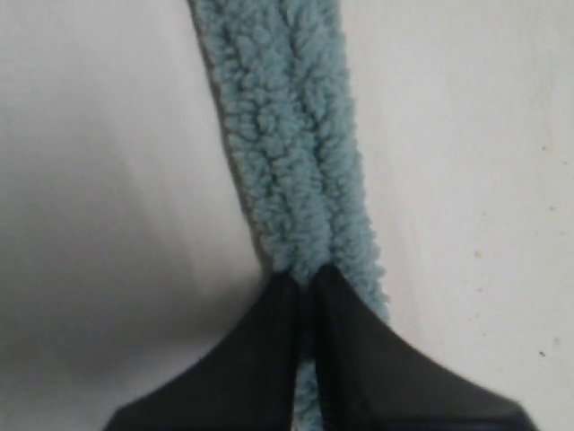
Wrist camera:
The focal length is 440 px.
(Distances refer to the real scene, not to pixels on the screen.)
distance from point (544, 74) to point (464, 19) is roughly 2 in
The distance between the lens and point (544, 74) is 7 in.
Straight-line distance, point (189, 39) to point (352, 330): 3 in.
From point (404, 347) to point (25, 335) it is 3 in.
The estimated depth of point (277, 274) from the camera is 4 in.
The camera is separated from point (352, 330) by 3 in.
